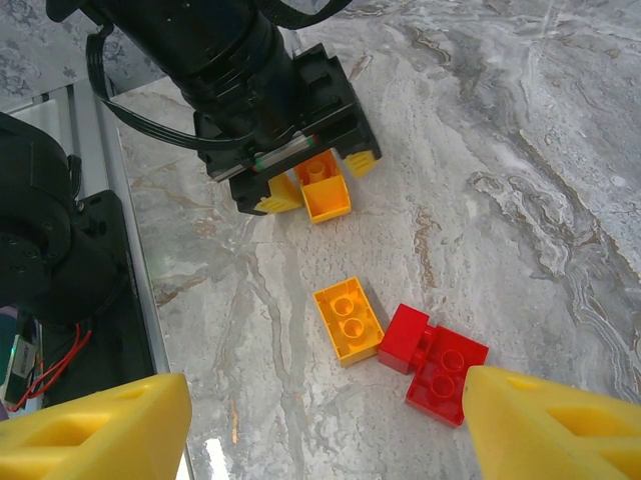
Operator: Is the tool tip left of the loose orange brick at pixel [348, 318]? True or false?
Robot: true
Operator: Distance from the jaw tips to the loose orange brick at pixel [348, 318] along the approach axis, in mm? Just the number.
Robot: 136
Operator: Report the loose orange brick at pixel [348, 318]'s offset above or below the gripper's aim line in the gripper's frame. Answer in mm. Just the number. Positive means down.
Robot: 80
